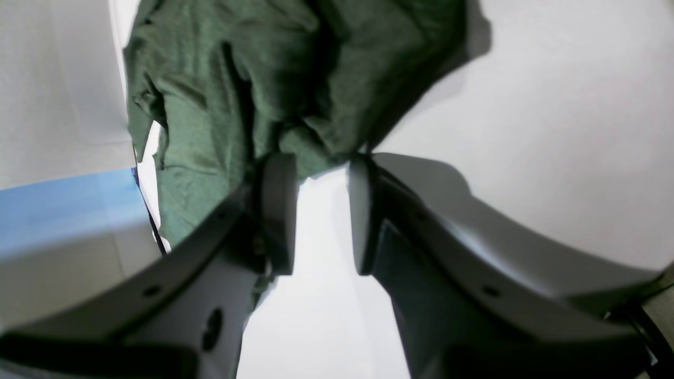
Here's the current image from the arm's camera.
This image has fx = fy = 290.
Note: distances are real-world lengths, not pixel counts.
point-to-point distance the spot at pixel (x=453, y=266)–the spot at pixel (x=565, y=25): 2.4 inches.
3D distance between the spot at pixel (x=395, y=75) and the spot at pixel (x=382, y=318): 4.1 inches.
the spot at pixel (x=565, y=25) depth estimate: 2.6 inches.
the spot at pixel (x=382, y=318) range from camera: 5.3 inches.
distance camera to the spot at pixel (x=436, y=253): 2.6 inches.
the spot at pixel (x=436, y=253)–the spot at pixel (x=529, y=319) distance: 0.8 inches.
